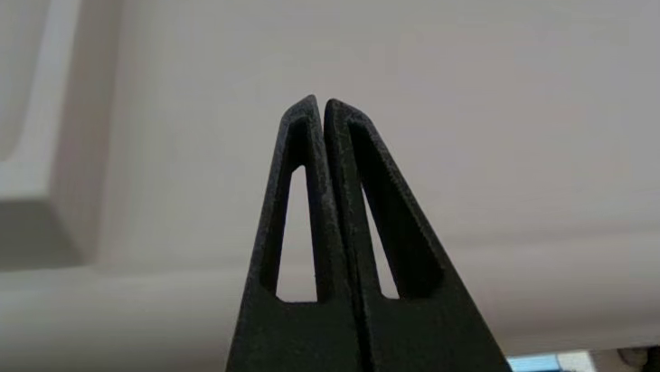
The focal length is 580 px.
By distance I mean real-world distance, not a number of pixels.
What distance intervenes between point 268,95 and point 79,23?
0.339ft

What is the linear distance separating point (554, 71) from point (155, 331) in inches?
10.18

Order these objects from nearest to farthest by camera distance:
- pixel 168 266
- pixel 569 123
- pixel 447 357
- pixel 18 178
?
pixel 447 357 < pixel 18 178 < pixel 168 266 < pixel 569 123

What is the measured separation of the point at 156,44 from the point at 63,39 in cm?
7.9

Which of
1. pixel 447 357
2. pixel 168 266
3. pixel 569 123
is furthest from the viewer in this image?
pixel 569 123

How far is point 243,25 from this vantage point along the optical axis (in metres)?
0.344

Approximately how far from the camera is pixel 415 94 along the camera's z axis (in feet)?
1.063

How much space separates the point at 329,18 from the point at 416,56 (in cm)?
5.9

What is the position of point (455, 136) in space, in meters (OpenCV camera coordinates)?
(0.065, -0.026, 0.310)

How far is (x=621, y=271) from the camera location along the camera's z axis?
27.8 cm

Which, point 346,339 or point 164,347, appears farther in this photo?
point 164,347

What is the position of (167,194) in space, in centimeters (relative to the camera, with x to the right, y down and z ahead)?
(-7.9, 0.4, 27.7)

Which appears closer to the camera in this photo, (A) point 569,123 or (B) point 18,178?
(B) point 18,178

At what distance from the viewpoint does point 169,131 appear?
0.297 meters

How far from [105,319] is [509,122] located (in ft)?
0.735

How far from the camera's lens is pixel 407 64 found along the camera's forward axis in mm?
336

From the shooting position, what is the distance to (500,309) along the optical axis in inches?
10.56

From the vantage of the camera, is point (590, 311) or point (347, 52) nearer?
point (590, 311)

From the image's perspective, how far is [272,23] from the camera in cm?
34.7

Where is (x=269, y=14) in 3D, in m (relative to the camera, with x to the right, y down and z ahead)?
(-0.037, -0.106, 0.351)

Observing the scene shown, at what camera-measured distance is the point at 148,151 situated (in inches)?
11.39

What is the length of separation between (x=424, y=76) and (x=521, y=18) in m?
0.085

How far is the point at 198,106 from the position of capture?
1.011 feet
